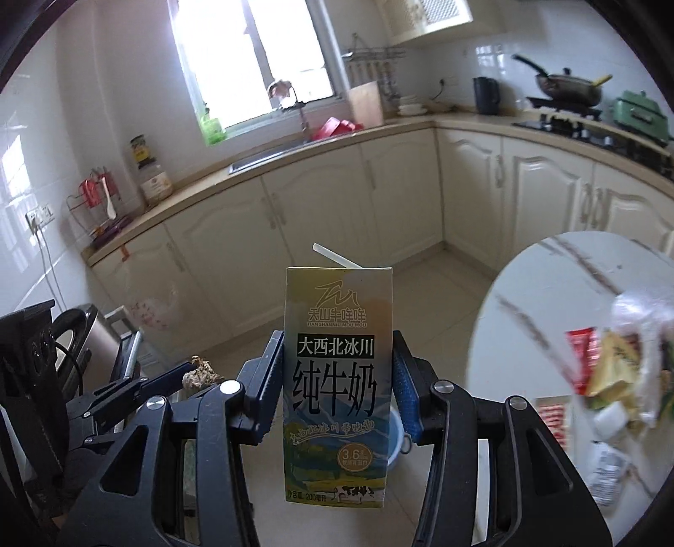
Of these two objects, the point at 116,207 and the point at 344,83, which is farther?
the point at 344,83

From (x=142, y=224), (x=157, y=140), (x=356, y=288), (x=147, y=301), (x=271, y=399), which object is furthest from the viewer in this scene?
(x=157, y=140)

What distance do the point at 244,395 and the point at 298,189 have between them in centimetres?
103.8

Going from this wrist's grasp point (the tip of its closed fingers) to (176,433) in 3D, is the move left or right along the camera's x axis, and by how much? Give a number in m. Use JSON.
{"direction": "left", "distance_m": 0.051}

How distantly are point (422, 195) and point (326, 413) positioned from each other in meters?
1.357

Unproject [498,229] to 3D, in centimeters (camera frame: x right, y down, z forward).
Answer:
(76.1, -19.3, 102.5)

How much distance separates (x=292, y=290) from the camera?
105mm

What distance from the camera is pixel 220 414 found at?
61mm

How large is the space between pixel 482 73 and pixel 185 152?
1.905 m

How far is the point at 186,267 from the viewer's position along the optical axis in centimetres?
98.7

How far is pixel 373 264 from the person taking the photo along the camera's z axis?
4.513 feet

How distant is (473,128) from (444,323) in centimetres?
88.7

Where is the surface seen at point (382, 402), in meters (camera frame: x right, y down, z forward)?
(0.019, 0.052, 0.091)

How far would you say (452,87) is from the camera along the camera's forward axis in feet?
4.461

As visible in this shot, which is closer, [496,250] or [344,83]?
[496,250]

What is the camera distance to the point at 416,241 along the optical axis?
4.664ft

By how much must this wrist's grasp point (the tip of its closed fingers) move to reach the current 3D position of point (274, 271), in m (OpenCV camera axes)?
(-0.277, -0.035, 1.037)

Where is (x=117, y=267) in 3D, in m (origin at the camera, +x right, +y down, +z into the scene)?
(-0.945, -0.015, 0.842)

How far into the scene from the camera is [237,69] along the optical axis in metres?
1.187

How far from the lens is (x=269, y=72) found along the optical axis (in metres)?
1.264

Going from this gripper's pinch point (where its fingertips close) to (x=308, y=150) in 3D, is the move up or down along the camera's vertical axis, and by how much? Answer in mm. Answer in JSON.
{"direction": "up", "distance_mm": 524}

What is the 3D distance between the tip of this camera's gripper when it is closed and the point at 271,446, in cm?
94.6

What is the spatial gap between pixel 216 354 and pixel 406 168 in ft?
4.490

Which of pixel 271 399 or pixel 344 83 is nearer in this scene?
pixel 271 399

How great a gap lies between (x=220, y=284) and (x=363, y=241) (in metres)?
0.716

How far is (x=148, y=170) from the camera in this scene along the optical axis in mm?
1094

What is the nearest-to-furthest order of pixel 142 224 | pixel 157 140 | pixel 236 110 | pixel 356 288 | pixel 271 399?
pixel 271 399 < pixel 356 288 < pixel 142 224 < pixel 157 140 < pixel 236 110
